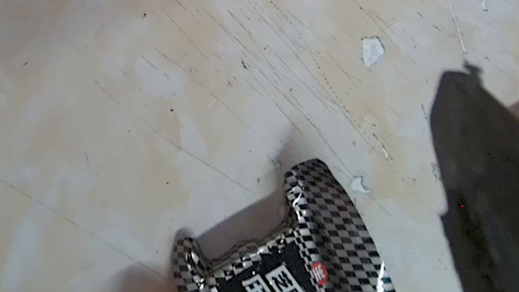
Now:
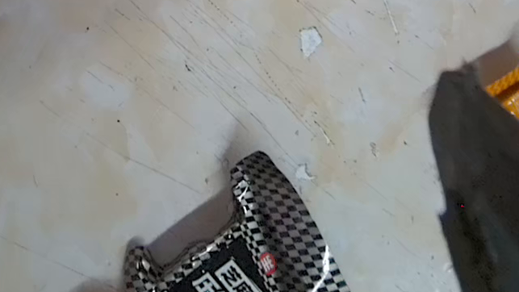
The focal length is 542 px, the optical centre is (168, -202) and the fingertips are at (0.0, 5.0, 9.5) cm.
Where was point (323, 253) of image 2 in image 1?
[378, 271]
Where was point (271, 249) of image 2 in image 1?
[323, 259]
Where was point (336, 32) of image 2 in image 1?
[400, 44]
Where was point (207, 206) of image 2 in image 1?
[258, 207]
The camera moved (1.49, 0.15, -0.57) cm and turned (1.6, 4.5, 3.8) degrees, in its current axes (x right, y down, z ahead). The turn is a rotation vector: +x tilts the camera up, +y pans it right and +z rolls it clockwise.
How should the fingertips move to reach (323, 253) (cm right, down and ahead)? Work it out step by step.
In image 1: (378, 271)
Lens distortion: small
Without the rotation = (378, 271) rotated by (-1.6, -4.5, -3.8) degrees = (366, 270)
Shift in x = 366 − 323 = 43 px
Pixels from centre = 366 − 168 = 198 px
Depth = (focal length × move right − pixels from centre × move ahead) ÷ shift = (542 × 1.49 − 198 × (-0.57)) ÷ 43 = (807.58 − (-112.86)) ÷ 43 = 920.44 ÷ 43 = 21.4 cm
Right of the camera ≈ 6.1 cm
Down from the camera ≈ 16.9 cm
Offset = (right, down, depth) − fingertips = (6.1, 16.9, 21.4) − (0.0, 5.0, 9.5) = (6.1, 11.9, 11.9) cm
If I closed now, would that point be between the fingertips? no
